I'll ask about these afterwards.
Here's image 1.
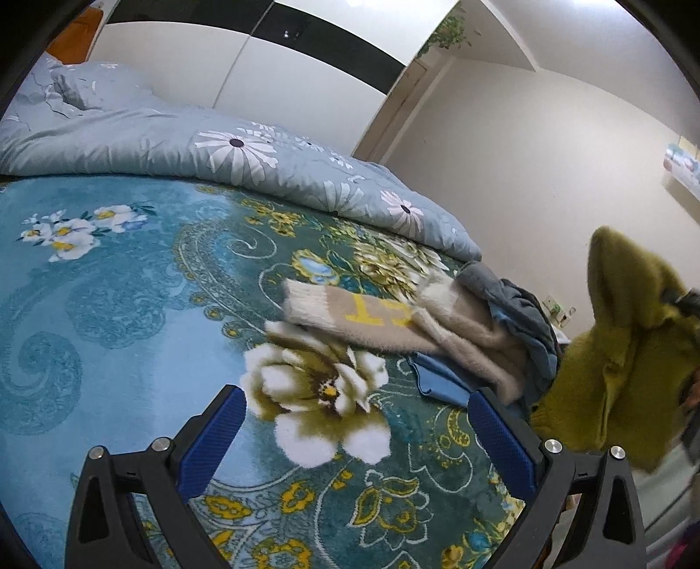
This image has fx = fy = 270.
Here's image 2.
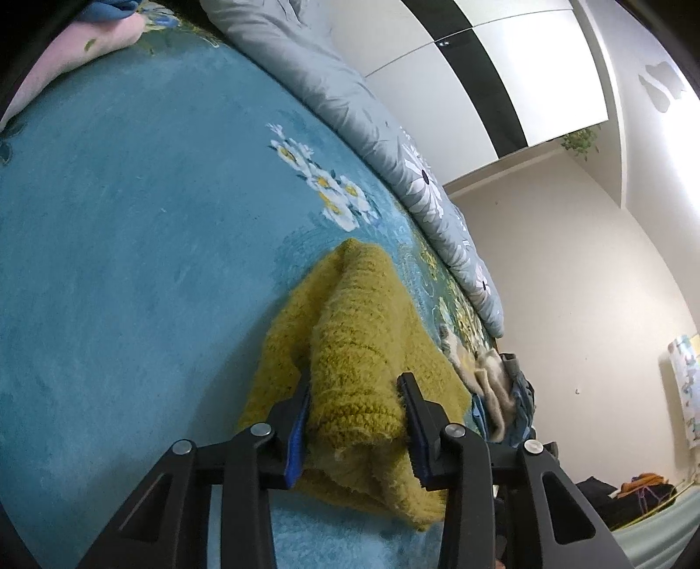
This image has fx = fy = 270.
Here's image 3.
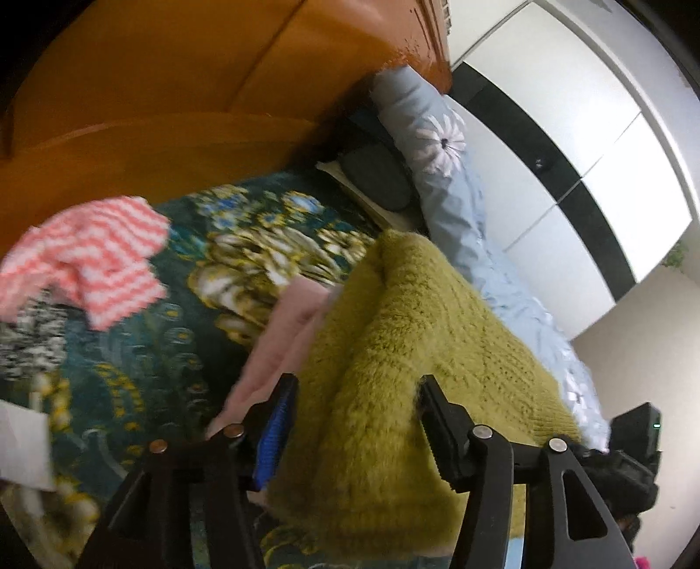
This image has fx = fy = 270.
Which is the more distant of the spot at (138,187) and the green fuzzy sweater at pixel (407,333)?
the spot at (138,187)
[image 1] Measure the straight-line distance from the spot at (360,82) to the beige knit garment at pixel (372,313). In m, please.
1.80 meters
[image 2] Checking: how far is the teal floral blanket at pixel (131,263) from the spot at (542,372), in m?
2.46 meters
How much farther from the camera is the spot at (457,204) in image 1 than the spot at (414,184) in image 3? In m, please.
1.81 meters
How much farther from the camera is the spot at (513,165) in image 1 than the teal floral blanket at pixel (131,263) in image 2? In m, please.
1.66 meters
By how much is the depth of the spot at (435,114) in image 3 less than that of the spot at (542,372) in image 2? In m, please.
1.41 meters
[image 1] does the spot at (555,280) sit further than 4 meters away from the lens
no
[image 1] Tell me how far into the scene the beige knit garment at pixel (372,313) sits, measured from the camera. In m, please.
0.35 meters
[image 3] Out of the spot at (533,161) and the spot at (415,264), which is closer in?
the spot at (415,264)
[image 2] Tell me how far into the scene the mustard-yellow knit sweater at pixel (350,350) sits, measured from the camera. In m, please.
0.11 meters
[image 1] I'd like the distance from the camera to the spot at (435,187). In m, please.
2.51 meters
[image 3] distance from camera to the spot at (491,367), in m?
0.18 meters
